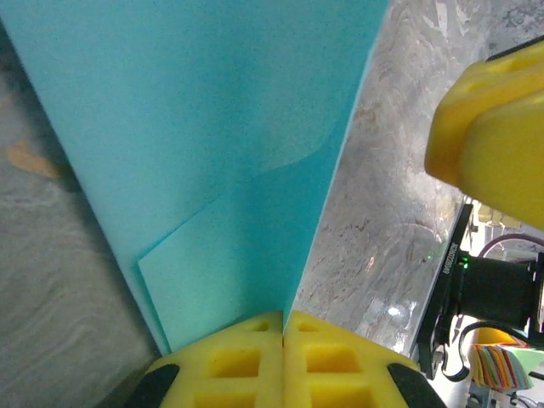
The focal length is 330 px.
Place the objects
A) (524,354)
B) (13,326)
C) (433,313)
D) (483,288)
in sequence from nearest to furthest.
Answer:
(13,326) < (433,313) < (483,288) < (524,354)

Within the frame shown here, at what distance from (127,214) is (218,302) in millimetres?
33

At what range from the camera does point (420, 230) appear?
24.3 cm

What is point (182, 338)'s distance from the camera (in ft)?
0.250

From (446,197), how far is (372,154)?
18.9 cm

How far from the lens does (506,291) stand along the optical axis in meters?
0.302

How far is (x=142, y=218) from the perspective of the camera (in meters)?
0.066

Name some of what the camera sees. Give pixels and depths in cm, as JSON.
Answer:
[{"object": "paper", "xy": [212, 127], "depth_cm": 7.7}]

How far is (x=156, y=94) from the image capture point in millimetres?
65

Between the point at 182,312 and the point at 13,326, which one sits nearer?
the point at 13,326

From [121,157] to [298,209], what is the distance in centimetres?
5.6

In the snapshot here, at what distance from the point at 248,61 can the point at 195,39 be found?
1.7cm

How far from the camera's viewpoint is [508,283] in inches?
11.92

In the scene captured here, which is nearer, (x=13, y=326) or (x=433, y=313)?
(x=13, y=326)

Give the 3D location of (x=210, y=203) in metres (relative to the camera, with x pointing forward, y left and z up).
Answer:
(0.079, 0.016, 0.000)

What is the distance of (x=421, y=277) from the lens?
26.2 centimetres

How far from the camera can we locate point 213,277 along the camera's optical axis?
8.2cm

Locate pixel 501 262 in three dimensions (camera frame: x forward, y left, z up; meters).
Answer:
(0.321, -0.218, -0.056)
